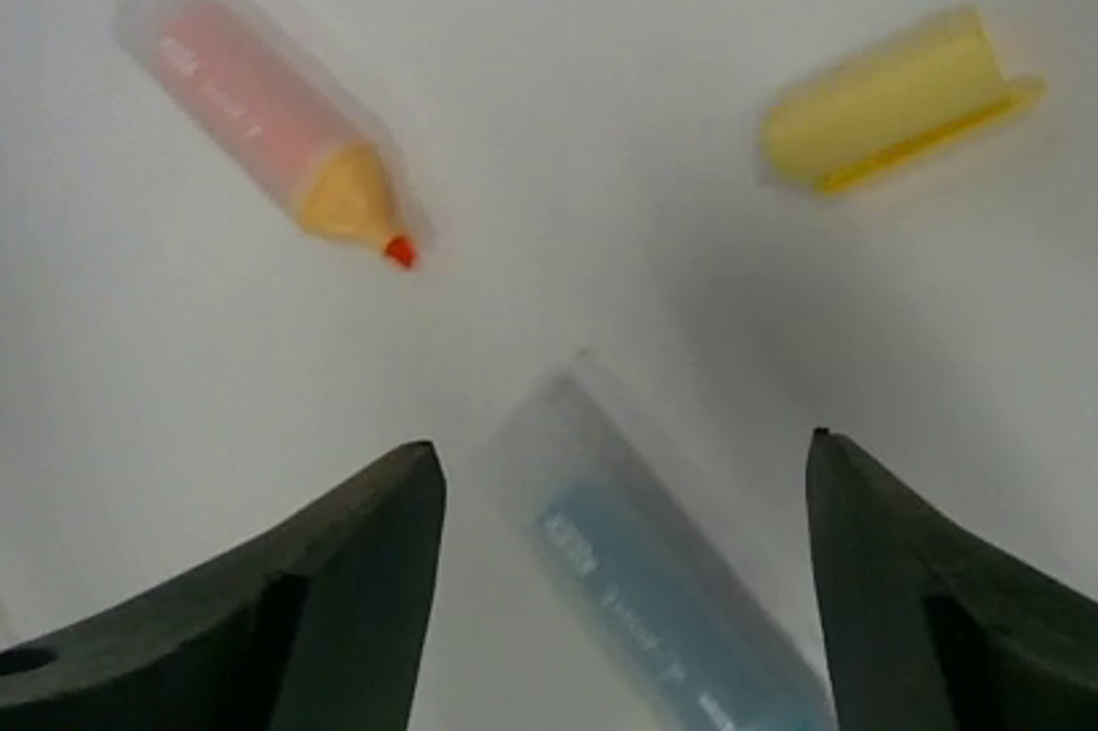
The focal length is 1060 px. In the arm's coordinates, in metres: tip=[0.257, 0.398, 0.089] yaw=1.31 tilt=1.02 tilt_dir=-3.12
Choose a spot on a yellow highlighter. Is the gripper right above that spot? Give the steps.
Yellow highlighter: pixel (910, 94)
Where the gripper would land: (749, 448)
Error right in the picture ≈ 0.035 m
Error up in the picture ≈ 0.058 m
Picture right, in the arm's axes = (cos(yaw), sin(yaw)) = (cos(1.31), sin(1.31)) = (0.258, 0.966)
Picture up, in the arm's axes = (-sin(yaw), cos(yaw)) = (-0.966, 0.258)
Move = error right * picture right + error up * picture up = 0.035 * (0.258, 0.966) + 0.058 * (-0.966, 0.258) = (-0.047, 0.049) m
Goal = tip + move = (0.257, 0.398) + (-0.047, 0.049) = (0.210, 0.447) m
Distance to move = sqrt((-0.047)^2 + 0.049^2) = 0.068 m
Lined up (within 0.02 m)? 0.068 >= 0.02, so no
